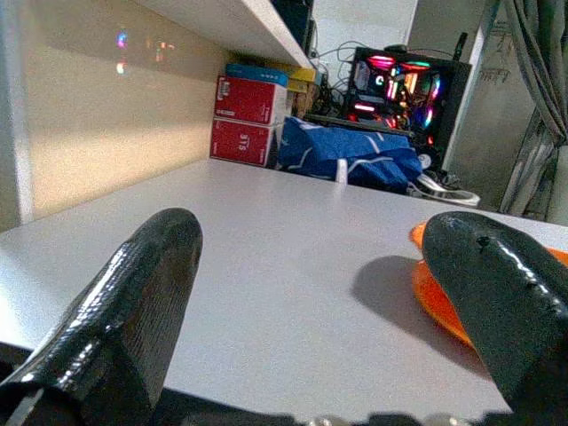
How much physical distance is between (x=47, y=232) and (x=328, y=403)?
34.9 centimetres

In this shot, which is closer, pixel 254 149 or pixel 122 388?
pixel 122 388

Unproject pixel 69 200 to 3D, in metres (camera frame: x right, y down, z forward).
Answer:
(-0.284, -0.012, 0.473)

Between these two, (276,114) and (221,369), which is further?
(276,114)

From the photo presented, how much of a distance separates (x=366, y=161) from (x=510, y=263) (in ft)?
2.716

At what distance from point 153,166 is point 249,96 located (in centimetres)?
32.7

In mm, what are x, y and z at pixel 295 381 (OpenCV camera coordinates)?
(8, 115, 240)

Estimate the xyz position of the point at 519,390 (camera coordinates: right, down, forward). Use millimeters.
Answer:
(46, 36, 70)

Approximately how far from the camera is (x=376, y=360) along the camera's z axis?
27.0cm

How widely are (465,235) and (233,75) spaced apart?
0.900m

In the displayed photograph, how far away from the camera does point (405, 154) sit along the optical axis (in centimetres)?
90.8

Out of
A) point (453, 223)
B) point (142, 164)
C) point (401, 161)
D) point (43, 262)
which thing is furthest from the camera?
point (401, 161)

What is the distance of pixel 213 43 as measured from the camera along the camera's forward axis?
0.835 m

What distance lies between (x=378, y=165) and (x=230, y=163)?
367 mm

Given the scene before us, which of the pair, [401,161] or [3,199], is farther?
[401,161]

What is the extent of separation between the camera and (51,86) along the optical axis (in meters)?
0.413

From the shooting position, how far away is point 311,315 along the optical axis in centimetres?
31.3

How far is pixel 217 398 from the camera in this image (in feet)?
0.720

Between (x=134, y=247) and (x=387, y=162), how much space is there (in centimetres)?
87.4

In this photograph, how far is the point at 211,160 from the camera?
0.906 m

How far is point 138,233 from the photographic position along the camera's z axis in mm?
78

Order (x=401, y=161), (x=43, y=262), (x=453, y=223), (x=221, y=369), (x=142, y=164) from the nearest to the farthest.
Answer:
(x=453, y=223) < (x=221, y=369) < (x=43, y=262) < (x=142, y=164) < (x=401, y=161)

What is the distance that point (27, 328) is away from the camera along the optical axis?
245mm
